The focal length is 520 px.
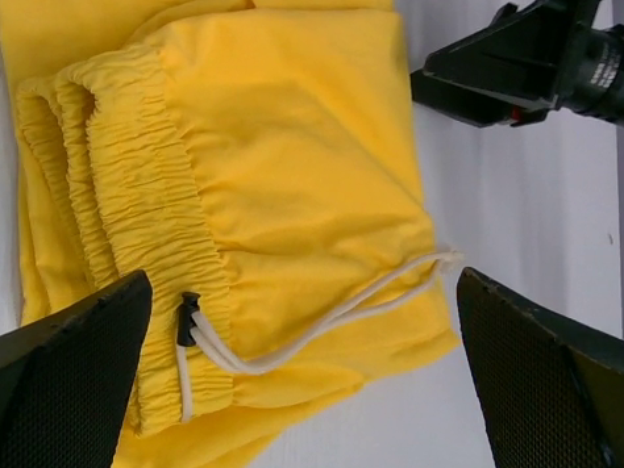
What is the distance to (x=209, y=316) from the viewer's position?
242 mm

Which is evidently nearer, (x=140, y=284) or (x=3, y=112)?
(x=140, y=284)

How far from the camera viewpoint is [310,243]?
0.286 metres

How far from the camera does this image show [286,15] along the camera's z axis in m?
0.269

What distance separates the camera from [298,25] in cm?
27.5

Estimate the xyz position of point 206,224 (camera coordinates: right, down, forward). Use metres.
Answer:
(-0.051, -0.005, 0.243)

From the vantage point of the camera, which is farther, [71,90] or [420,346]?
[420,346]

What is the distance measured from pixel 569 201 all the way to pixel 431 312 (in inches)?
15.16

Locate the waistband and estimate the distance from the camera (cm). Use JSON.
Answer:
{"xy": [133, 200], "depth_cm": 22.2}

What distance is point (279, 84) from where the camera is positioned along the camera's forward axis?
0.907ft

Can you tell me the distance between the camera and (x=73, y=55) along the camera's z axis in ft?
0.744

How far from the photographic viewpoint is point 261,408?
279 millimetres

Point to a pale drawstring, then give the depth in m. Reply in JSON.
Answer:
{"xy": [319, 327], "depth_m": 0.274}

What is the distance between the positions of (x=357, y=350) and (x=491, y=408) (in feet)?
0.604

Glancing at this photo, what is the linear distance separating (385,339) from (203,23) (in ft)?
0.677

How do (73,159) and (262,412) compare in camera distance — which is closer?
(73,159)

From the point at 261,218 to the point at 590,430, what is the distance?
0.202 metres

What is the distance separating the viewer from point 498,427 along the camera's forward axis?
4.60 inches

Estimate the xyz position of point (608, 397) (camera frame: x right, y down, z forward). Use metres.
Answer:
(0.043, 0.024, 0.074)
